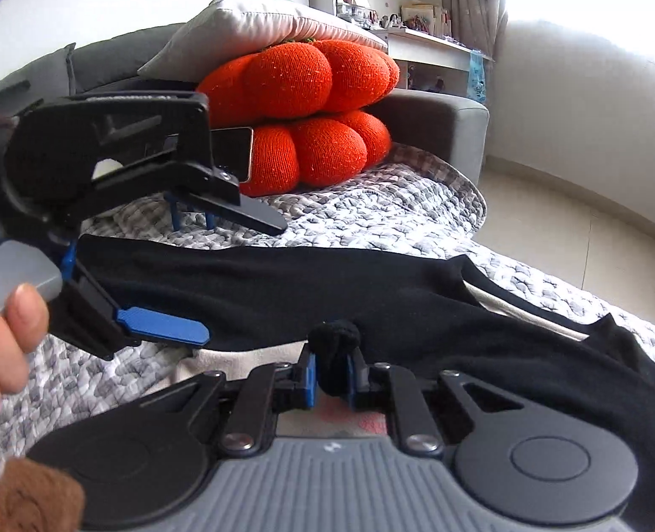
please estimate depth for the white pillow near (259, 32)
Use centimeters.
37.9 centimeters
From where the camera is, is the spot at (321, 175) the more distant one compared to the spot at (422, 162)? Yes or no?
No
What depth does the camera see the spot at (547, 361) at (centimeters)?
17.4 centimeters
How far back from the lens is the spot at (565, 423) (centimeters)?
5.0 centimeters
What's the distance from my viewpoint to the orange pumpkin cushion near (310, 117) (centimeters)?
48.0 centimeters
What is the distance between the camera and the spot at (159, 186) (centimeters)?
10.9 centimeters
